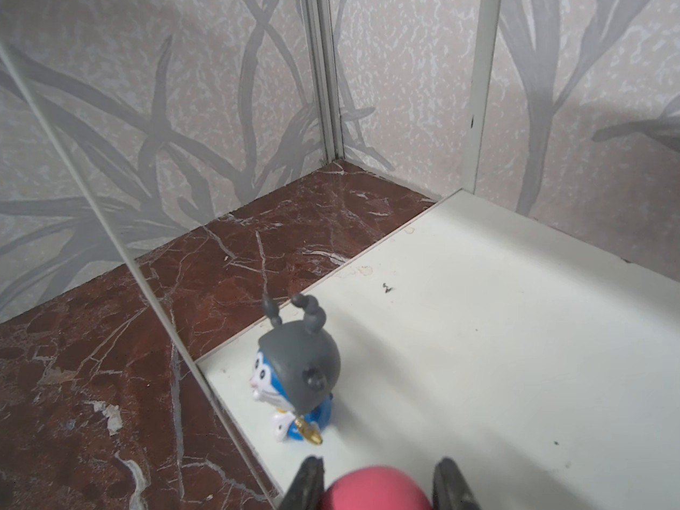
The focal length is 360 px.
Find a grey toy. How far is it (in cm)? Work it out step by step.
Location: (296, 373)
Opposite edges: (255, 361), (338, 374)
Size in pixels = √((338 − 255)² + (374 − 361)²) = 84 px
Physical size ≈ 2.7 cm
Depth = focal length × physical size ÷ size in pixels = 360 × 2.7 ÷ 84 = 11.6 cm
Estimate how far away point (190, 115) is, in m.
0.540
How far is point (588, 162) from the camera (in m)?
0.427
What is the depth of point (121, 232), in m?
0.535
